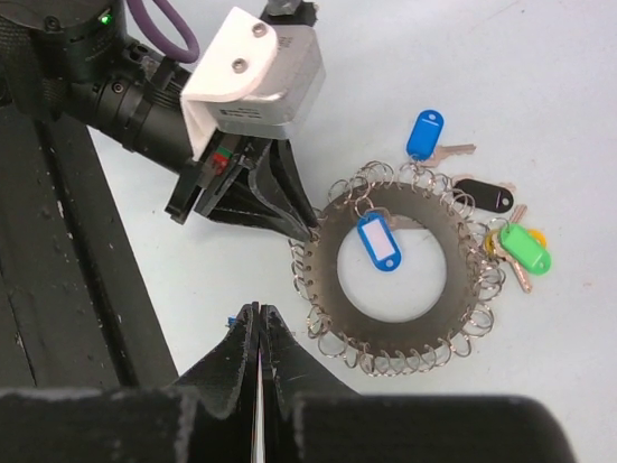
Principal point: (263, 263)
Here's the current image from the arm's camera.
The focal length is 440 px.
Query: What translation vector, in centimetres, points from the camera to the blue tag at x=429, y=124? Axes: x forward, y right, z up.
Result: (35.4, 13.4, 11.2)
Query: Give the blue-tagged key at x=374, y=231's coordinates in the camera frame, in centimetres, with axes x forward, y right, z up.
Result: (34.3, 8.7, 2.5)
